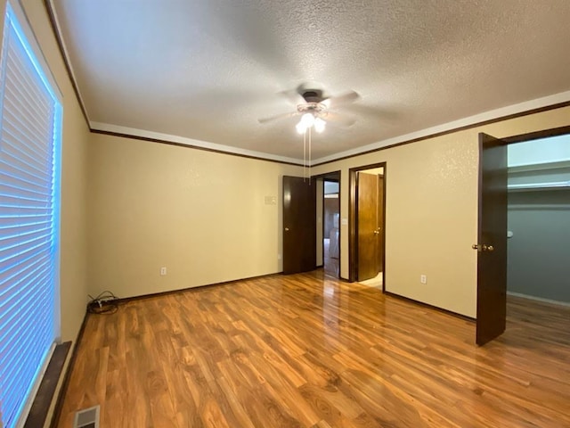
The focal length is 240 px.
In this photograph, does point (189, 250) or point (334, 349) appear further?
point (189, 250)

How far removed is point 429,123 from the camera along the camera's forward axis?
3111 millimetres

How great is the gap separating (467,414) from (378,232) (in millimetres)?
3511

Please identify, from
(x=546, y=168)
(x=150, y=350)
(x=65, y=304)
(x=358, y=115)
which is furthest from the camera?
(x=546, y=168)

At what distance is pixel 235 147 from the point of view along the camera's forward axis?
428cm

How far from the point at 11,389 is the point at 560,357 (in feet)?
12.3

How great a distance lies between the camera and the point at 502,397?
1680 millimetres

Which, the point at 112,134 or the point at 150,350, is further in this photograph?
the point at 112,134

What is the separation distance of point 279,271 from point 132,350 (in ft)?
9.92

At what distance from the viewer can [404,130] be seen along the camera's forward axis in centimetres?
339

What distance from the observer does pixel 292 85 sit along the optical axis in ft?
7.16

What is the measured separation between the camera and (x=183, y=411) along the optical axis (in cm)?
154

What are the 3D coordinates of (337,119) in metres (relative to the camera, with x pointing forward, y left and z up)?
(2.99, -0.65, 1.16)

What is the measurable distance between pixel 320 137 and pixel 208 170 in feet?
6.20

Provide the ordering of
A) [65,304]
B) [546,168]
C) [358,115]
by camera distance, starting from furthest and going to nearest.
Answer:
[546,168], [358,115], [65,304]

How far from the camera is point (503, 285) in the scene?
2635mm

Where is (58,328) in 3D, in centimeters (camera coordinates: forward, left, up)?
(167, 156, -79)

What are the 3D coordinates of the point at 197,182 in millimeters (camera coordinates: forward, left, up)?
(3922, 1419, 511)

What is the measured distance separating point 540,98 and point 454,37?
1.62m

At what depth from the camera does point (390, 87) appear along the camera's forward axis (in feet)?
7.31

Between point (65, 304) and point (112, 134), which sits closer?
point (65, 304)

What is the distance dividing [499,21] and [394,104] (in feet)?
3.73

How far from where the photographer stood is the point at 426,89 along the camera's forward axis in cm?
226
